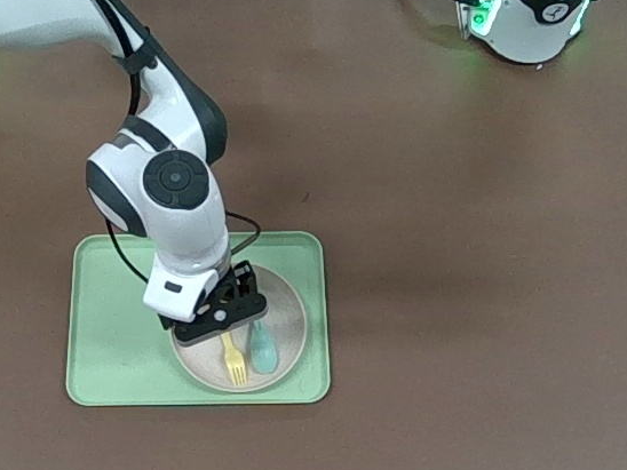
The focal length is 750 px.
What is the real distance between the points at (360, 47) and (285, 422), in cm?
67.1
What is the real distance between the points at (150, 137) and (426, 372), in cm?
54.2
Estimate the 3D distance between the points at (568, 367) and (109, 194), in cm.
72.0
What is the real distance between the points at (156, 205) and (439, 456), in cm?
56.7
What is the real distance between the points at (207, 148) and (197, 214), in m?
0.125
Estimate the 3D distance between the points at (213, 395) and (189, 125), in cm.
41.0
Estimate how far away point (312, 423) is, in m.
1.076
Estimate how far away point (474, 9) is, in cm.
131.0
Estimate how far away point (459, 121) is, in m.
1.247
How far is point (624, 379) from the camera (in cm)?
109.1
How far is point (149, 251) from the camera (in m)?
1.173
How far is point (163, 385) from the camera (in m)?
1.097
